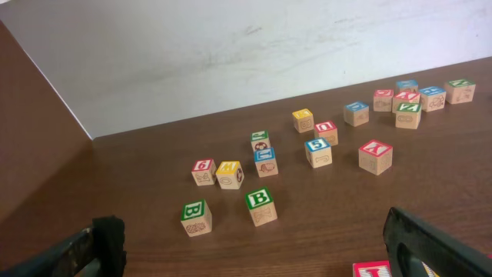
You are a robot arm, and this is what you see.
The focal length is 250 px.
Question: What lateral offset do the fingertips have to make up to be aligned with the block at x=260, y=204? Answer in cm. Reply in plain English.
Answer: 1.6cm to the right, more or less.

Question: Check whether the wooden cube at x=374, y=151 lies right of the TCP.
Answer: yes

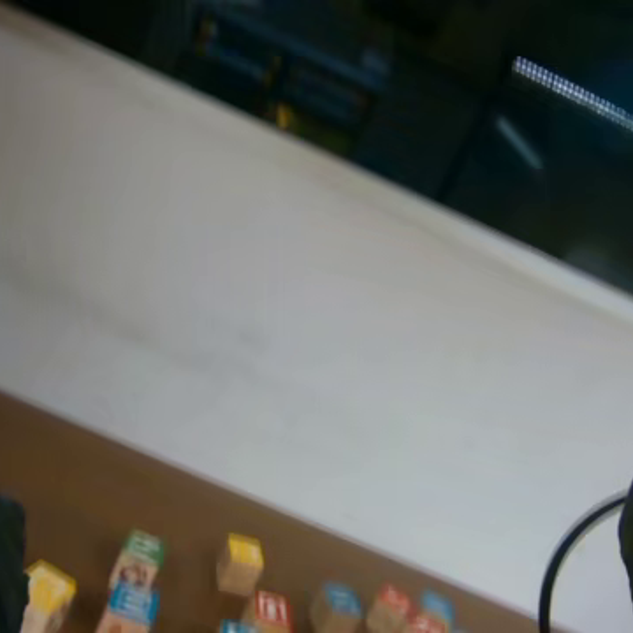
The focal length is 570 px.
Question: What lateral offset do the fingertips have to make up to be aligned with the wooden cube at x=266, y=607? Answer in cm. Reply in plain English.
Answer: 3.0cm to the left, more or less.

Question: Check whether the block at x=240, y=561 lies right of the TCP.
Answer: no

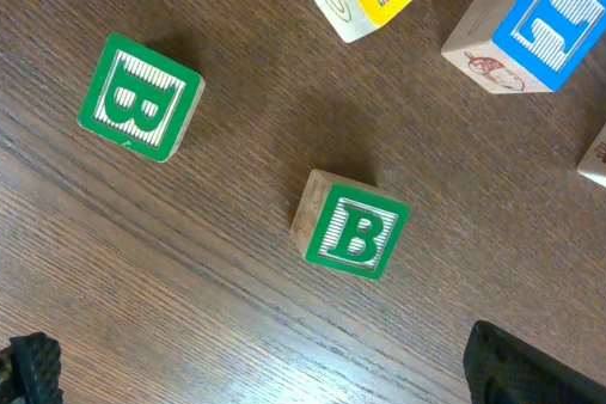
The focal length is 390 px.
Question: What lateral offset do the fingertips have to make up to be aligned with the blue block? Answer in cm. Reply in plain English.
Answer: 9.5cm to the right, more or less.

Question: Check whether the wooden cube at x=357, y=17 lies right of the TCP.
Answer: yes

